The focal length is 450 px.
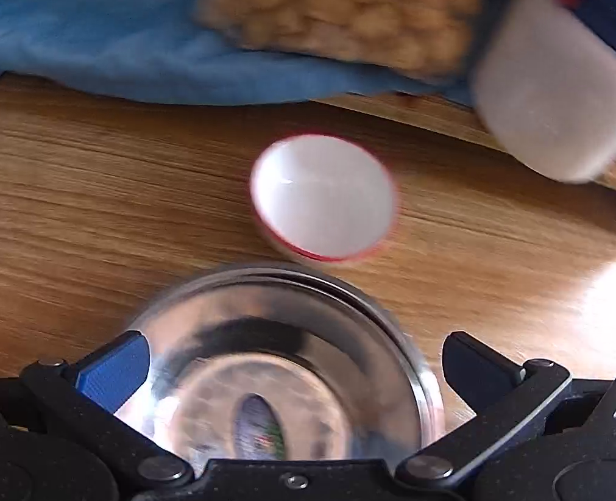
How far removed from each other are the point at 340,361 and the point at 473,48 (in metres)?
0.205

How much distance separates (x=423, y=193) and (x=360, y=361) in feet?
0.480

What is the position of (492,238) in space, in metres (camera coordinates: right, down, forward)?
(0.136, -0.008, 0.317)

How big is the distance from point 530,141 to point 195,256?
0.210m

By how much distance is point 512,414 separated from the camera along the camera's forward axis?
0.241ft

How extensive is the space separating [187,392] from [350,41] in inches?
8.09

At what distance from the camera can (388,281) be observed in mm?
283

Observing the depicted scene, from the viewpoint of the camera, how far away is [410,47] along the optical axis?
23.5 cm

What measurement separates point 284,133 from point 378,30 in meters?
0.118

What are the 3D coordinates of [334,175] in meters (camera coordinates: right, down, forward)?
(0.017, -0.046, 0.280)

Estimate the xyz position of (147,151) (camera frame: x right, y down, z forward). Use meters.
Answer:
(-0.109, -0.066, 0.291)

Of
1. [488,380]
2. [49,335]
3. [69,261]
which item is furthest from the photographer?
[69,261]

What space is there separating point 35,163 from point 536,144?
1.059 feet

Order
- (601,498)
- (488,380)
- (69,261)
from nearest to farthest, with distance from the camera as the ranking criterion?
(601,498)
(488,380)
(69,261)

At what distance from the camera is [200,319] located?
220mm

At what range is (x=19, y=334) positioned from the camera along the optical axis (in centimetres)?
21.5

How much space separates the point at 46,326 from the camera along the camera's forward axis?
0.222 m

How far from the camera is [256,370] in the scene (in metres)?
0.230

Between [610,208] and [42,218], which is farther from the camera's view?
[610,208]

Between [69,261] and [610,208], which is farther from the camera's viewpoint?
[610,208]

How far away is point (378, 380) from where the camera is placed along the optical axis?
22.8 centimetres

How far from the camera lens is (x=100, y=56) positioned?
238 millimetres

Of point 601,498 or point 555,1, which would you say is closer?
point 601,498
